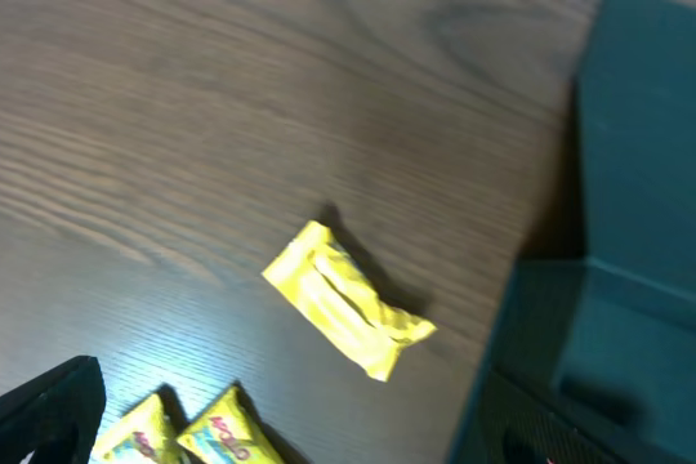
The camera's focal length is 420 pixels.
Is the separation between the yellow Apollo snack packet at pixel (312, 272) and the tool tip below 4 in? No.
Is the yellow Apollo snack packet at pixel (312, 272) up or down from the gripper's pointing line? Down.
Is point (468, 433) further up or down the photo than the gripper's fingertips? Down.
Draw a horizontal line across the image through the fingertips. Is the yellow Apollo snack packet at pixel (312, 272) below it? No.
